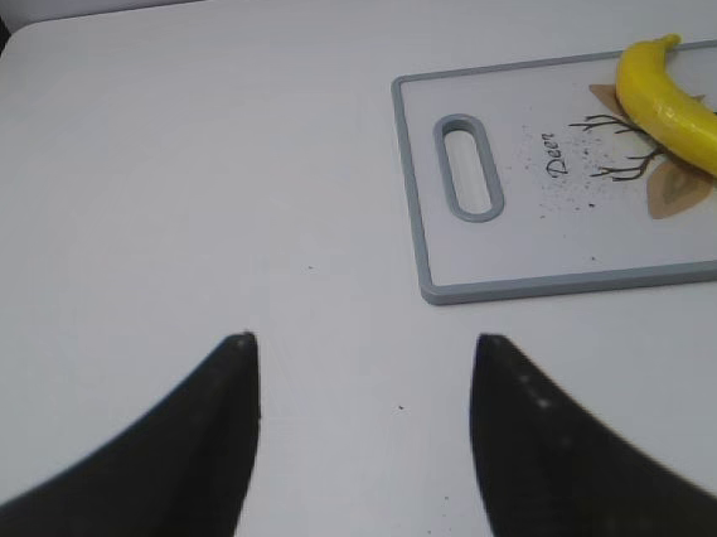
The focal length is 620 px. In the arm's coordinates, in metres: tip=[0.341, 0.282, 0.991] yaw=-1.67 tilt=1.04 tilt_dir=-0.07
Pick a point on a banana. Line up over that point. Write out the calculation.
Banana: pixel (707, 140)
Going straight down, the gripper lands: below the picture
Offset right in the picture ~ 0.222 m
Offset up in the picture ~ 0.251 m
Picture right, in the arm's axes = (cos(yaw), sin(yaw)) = (cos(-1.67), sin(-1.67)) = (-0.099, -0.995)
Picture up, in the arm's axes = (-sin(yaw), cos(yaw)) = (0.995, -0.099)
Move = offset right * picture right + offset up * picture up = 0.222 * (-0.099, -0.995) + 0.251 * (0.995, -0.099) = (0.228, -0.246) m
Target = tip + move = (0.341, 0.282) + (0.228, -0.246) = (0.569, 0.036) m
Length of the move = sqrt(0.228**2 + (-0.246)**2) = 0.335 m
Lined up before the move (within 0.02 m)? 0.335 >= 0.02, so no
